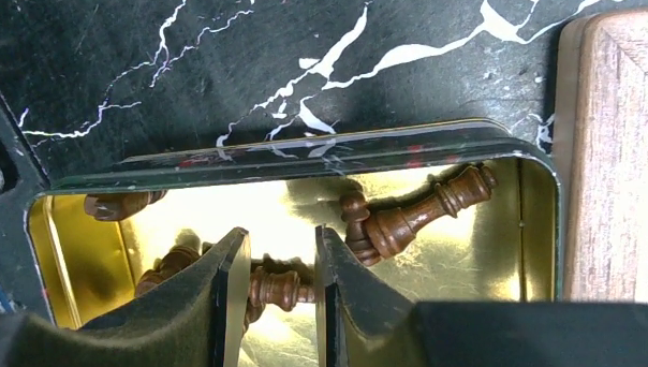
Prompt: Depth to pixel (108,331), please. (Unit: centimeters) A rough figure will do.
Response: Approximately 7 cm.

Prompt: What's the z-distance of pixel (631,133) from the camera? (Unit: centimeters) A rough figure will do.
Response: Approximately 14 cm.

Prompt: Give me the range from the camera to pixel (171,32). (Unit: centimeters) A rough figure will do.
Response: Approximately 18 cm.

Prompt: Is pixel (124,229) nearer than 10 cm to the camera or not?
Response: No.

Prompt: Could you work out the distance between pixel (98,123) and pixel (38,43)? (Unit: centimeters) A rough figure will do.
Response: Approximately 4 cm.

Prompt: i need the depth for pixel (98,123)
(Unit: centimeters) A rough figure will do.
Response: Approximately 20 cm.

